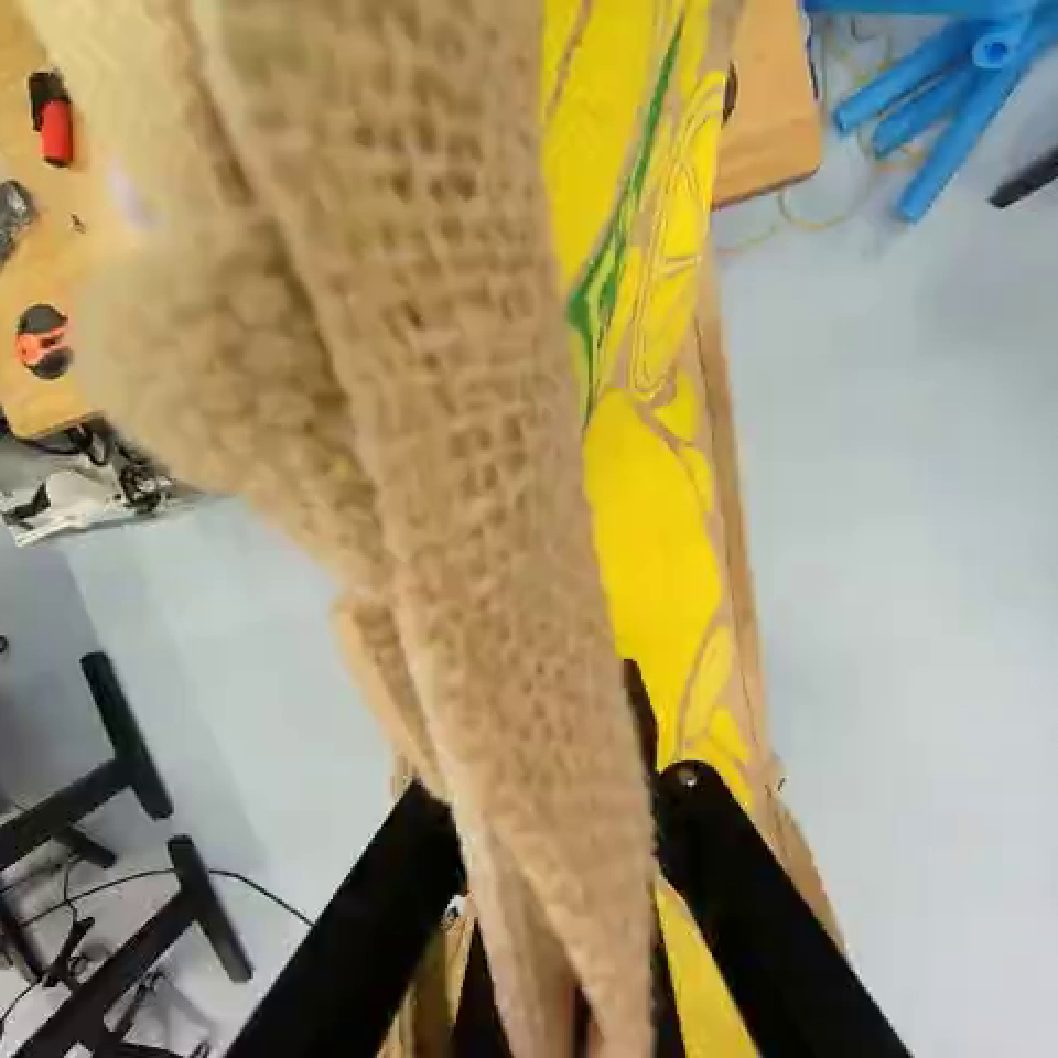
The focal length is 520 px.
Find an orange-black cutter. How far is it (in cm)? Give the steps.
Pixel: (51, 115)
Opposite edges: (47, 70), (57, 167)
Apparent size = √((57 − 47)² + (167 − 70)²) = 98 px
Actual size ≈ 11.0 cm
Distance from the camera = focal length × actual size ÷ apparent size = 520 × 11.0 ÷ 98 = 58.4 cm
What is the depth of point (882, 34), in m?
1.03
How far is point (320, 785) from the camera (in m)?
1.63
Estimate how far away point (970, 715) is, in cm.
129.3
